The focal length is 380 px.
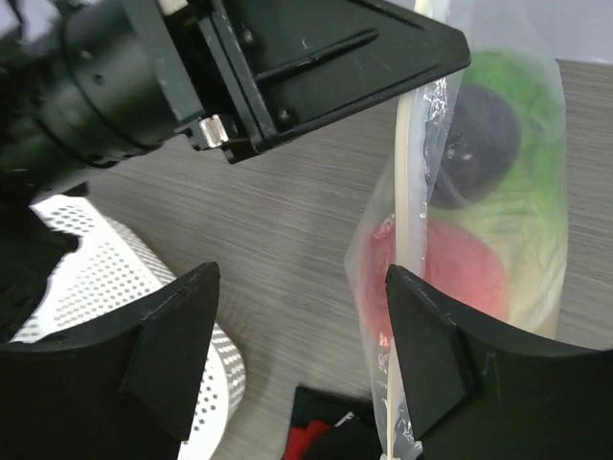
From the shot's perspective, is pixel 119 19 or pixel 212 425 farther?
pixel 212 425

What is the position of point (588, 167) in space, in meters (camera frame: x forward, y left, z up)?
(0.340, -0.258, 0.057)

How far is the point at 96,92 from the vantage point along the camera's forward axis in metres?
0.136

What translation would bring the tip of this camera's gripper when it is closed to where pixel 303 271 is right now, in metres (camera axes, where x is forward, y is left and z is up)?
(0.263, 0.002, -0.028)

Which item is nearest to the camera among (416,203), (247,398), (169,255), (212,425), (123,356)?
(123,356)

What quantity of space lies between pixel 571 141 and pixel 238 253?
360 mm

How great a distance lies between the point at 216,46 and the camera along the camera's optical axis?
0.129 metres

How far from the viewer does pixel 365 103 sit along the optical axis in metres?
0.138

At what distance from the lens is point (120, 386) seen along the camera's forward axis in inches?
2.91

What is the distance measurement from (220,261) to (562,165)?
0.367 metres

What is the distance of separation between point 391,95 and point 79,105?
0.379 ft

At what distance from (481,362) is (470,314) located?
0.081ft

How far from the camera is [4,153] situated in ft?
0.492

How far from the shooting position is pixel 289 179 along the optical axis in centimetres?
43.5

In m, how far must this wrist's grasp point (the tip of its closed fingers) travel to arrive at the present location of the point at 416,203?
0.056

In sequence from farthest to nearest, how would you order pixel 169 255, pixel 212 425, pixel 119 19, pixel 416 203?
1. pixel 169 255
2. pixel 212 425
3. pixel 416 203
4. pixel 119 19

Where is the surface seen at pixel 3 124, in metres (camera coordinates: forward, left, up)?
(0.145, 0.119, 0.041)

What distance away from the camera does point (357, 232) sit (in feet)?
1.268

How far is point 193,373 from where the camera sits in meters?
0.121

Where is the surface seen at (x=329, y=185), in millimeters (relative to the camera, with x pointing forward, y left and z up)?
(418, -25, 49)

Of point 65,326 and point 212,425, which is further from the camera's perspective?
point 65,326

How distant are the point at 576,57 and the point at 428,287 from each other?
1.219ft

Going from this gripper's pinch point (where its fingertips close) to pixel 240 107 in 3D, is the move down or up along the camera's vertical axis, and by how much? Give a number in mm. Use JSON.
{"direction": "up", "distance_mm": 61}

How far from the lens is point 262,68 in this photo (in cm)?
13.6

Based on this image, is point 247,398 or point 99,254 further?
point 99,254

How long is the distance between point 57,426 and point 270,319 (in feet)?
1.187

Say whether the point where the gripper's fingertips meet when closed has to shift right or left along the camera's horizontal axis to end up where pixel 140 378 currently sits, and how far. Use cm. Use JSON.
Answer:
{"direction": "left", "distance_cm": 3.4}
